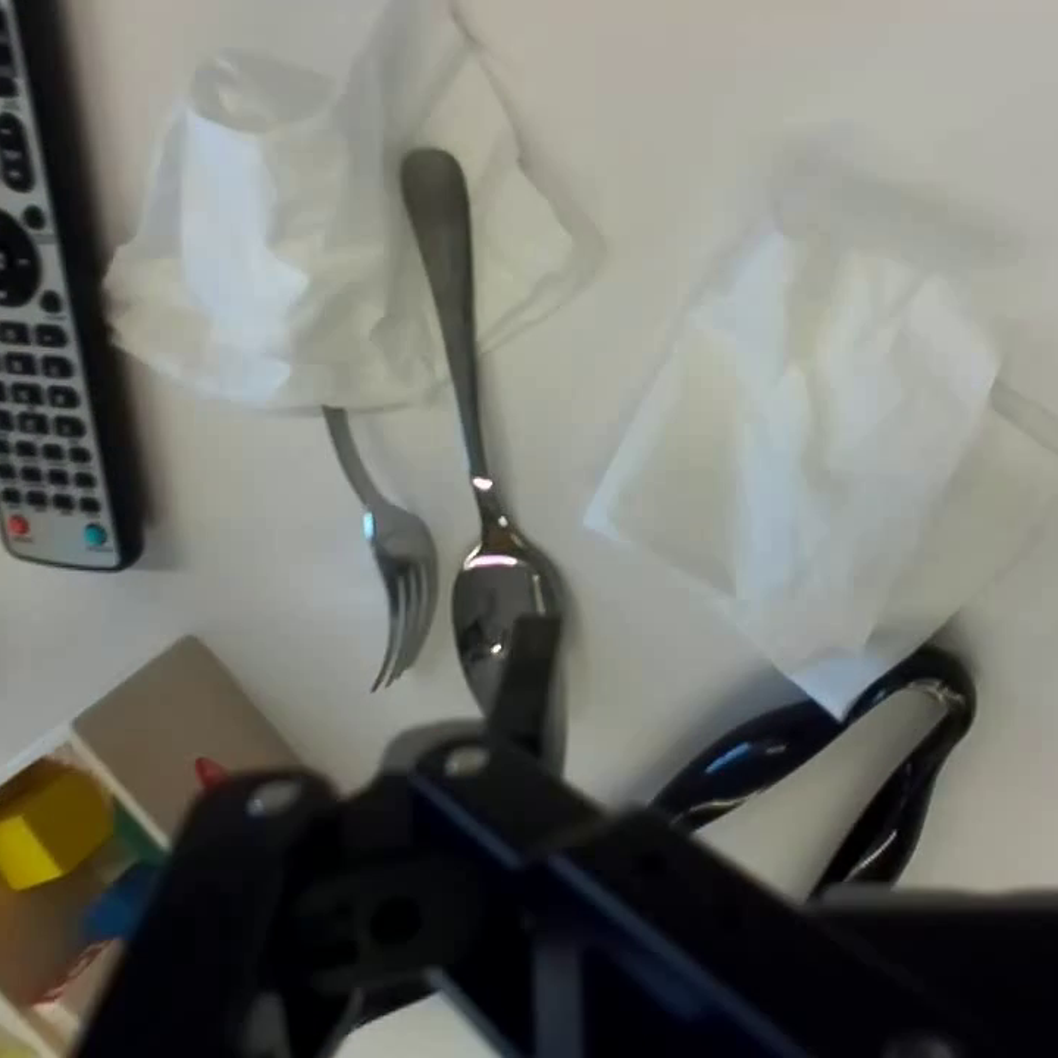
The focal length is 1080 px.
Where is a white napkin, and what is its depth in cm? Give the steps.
Location: (266, 288)
Opposite edges: (211, 60), (423, 392)
Span in pixels = sqrt((423 - 211)^2 + (392 - 60)^2) = 394 px
Real span ≈ 10.4 cm
Depth = focal length * real span / span in pixels = 1080 * 10.4 / 394 = 28.5 cm
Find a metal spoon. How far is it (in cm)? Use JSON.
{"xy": [507, 589], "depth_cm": 34.2}
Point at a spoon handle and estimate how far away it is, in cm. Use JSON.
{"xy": [429, 171], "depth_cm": 30.6}
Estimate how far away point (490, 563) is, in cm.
34.3
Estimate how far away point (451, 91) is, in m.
0.30
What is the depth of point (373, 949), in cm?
11.4
